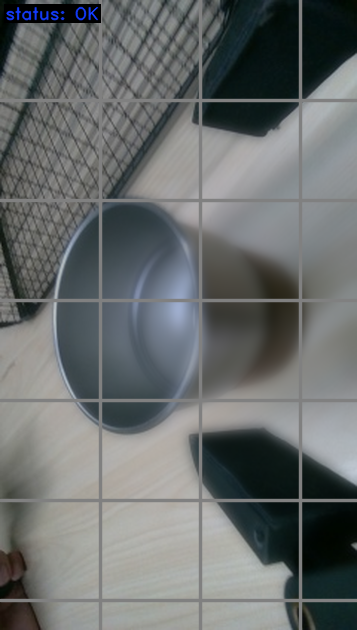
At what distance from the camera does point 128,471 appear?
9.1 inches
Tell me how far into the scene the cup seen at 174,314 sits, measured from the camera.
6.6 inches
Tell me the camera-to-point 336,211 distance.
5.6 inches
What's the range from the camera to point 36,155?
13.2 inches
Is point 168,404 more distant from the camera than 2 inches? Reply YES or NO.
YES
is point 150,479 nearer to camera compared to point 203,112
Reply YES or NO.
NO
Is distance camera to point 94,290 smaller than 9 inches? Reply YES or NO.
YES
